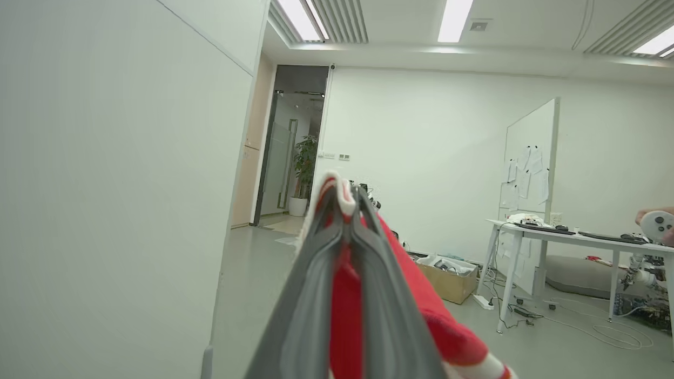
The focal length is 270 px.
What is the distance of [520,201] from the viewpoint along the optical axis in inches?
118.00

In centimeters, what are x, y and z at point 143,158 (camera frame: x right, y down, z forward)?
(-45.2, -7.3, 60.7)

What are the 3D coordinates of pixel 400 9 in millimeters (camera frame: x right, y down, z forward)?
(661, -1867, 2652)

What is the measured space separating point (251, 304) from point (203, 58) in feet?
5.752

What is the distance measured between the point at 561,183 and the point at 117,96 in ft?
14.050

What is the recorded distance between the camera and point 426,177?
369.0 cm

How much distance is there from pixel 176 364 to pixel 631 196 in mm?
4703

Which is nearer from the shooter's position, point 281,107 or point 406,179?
point 406,179

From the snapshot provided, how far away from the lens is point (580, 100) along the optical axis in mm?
3249

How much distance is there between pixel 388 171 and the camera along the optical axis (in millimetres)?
3794

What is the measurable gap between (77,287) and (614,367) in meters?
2.825

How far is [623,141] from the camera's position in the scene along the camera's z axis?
3101mm

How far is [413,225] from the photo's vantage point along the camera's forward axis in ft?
12.202

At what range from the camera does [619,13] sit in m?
2.199

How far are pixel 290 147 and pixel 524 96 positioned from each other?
366.1 cm

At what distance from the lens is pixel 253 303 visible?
1.981 metres

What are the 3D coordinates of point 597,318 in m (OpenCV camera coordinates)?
(2.518, 1.255, 2.449)

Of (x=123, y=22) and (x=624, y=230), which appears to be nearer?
(x=123, y=22)

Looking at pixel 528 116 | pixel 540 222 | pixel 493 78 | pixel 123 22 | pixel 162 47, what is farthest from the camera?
pixel 493 78

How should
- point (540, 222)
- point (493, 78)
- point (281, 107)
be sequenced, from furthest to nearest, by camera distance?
point (281, 107) → point (493, 78) → point (540, 222)

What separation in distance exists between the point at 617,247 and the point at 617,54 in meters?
2.469

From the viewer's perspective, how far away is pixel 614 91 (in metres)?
3.153

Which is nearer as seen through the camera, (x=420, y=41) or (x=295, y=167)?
(x=420, y=41)
